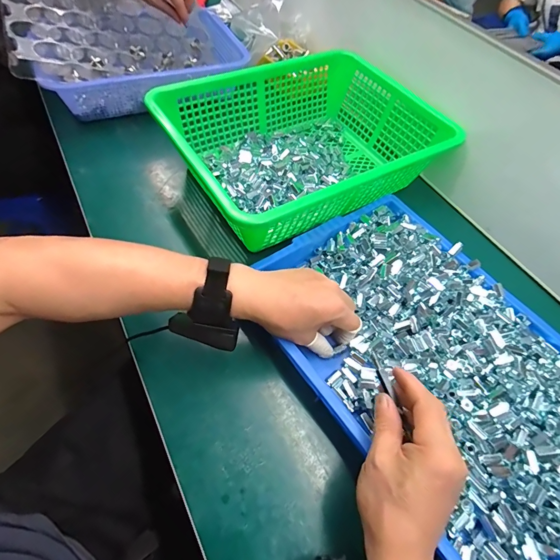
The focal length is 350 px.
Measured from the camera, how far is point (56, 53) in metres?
0.582

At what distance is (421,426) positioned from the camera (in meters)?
0.285

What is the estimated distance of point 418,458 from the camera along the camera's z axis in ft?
0.884

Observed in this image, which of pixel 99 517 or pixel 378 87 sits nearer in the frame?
pixel 99 517

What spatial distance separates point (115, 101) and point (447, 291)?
2.066 feet

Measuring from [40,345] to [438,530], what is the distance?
1114 millimetres

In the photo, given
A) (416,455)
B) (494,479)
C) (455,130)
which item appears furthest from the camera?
(455,130)

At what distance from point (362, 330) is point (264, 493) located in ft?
0.702

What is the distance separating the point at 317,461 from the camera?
364 mm

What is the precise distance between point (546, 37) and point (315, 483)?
52.20 inches

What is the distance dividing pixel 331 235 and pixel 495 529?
14.21 inches

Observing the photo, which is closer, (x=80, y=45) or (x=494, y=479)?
(x=494, y=479)

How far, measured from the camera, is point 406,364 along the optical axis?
415 mm

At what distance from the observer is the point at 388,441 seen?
29.7 centimetres

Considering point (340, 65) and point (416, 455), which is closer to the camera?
point (416, 455)

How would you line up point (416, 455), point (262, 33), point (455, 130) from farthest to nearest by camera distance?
point (262, 33) → point (455, 130) → point (416, 455)

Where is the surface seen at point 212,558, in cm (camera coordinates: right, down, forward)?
(-6.1, 24.9, 31.5)

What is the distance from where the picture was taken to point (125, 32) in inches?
26.06

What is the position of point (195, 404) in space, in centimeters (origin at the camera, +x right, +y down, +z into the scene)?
(-9.3, 13.8, 39.0)

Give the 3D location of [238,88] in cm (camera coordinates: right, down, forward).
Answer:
(-6.8, -31.5, 57.9)

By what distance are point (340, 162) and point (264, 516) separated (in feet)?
1.770

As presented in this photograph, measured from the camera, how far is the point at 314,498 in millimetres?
346

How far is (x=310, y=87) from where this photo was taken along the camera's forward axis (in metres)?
0.652
